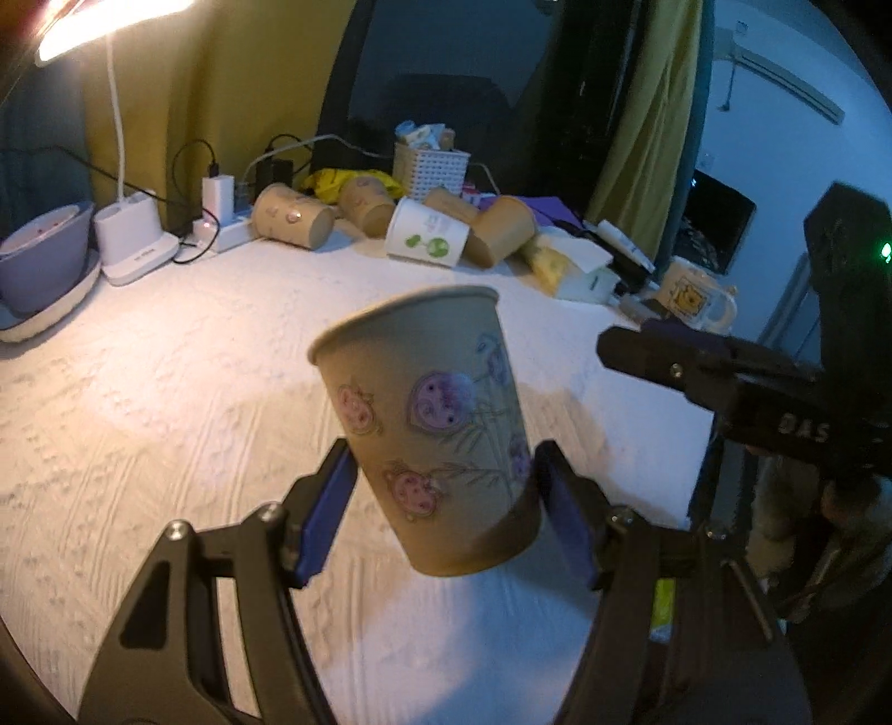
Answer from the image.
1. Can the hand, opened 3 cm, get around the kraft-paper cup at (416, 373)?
Nope
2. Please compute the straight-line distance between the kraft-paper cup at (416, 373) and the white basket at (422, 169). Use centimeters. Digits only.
47.0
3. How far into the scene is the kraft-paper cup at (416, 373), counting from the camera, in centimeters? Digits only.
9.1
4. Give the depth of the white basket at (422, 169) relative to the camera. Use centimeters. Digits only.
45.8
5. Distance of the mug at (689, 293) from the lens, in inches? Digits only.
15.6
